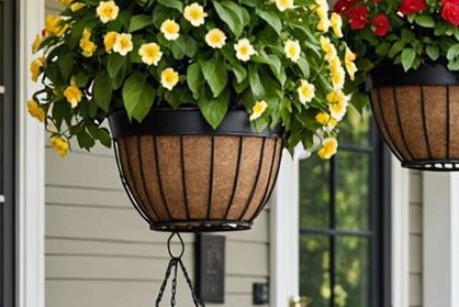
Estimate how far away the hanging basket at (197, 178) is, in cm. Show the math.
Edges: (116, 160), (281, 160)
True span ≈ 28.3 cm
Apparent span = 281 - 116 = 165 px
Focal length ≈ 1380 px
Depth = focal length · true span / apparent span = 1380 · 28.3 / 165 = 236.7 cm
